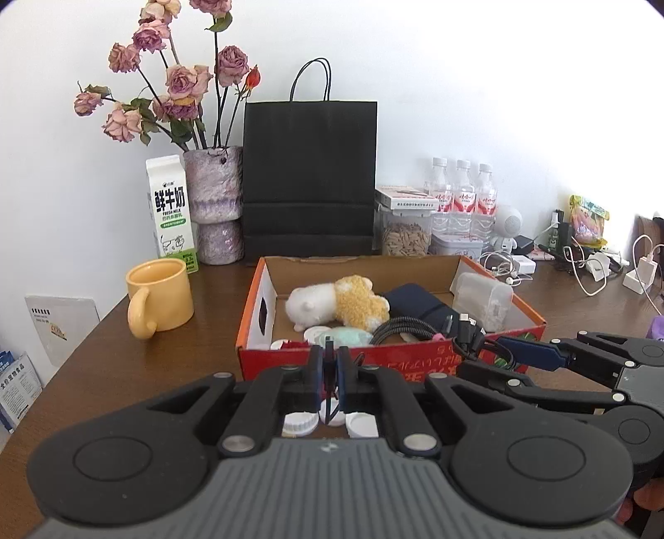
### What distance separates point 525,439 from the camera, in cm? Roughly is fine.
The camera is 5 cm from point 525,439.

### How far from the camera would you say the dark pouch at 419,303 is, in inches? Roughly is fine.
15 in from the camera.

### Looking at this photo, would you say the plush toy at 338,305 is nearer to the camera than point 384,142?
yep

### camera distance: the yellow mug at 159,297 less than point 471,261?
yep

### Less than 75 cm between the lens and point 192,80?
yep

